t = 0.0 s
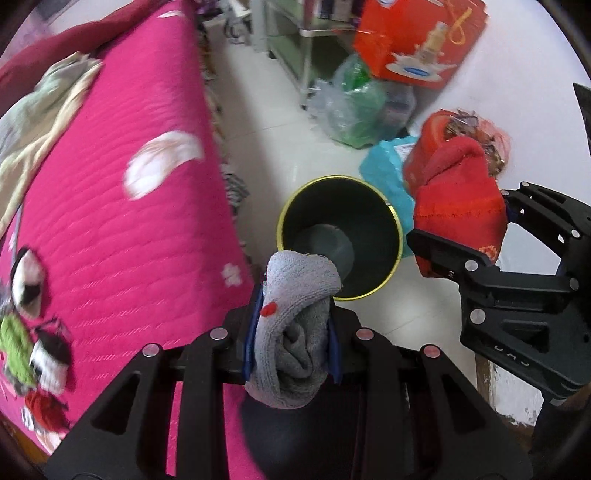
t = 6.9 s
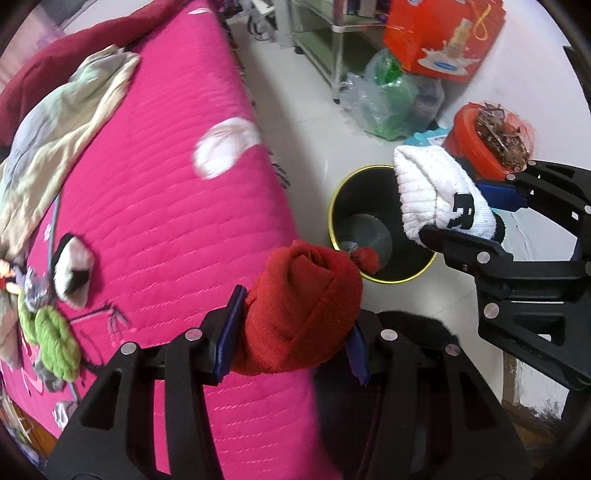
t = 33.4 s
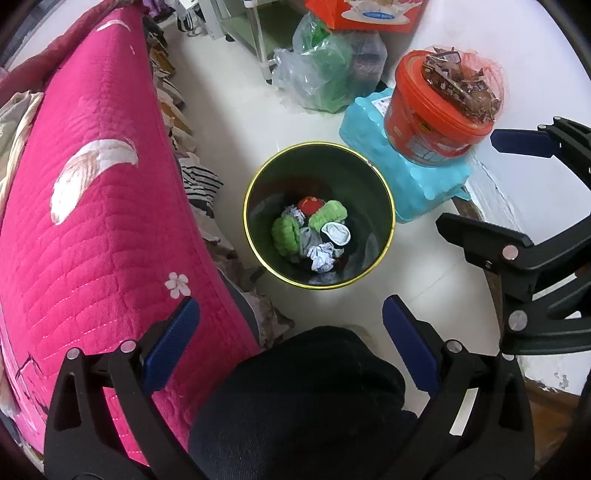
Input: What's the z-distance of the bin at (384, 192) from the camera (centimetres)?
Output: 35.1
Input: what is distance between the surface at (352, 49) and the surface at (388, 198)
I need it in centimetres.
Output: 39.1
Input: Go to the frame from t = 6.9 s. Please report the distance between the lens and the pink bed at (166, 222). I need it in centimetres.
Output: 18.4
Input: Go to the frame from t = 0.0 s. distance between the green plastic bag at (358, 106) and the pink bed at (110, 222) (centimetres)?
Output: 60.7
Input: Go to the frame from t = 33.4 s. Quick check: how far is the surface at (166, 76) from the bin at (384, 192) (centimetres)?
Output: 76.0
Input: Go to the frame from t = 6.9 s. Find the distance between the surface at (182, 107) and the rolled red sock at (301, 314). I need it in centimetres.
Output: 27.0
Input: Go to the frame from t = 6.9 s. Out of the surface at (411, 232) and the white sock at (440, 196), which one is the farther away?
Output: surface at (411, 232)
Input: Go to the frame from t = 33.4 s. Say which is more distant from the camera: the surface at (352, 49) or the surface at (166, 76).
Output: surface at (166, 76)
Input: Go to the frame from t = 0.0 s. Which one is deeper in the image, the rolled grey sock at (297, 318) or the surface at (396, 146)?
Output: surface at (396, 146)
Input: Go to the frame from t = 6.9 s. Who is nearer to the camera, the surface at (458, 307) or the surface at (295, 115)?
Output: surface at (458, 307)
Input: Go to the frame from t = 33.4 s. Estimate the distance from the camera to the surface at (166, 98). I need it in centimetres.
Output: 48.4
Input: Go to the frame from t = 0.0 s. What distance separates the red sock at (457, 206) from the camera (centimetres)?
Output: 9.9
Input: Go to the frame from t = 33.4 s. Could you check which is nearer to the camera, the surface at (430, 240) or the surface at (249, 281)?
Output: surface at (249, 281)
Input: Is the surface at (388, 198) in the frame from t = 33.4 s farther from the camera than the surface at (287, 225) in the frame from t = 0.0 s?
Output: no
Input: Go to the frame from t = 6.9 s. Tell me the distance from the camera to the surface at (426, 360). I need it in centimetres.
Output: 6.3
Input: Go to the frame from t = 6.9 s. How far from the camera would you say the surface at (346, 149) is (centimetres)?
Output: 71.4
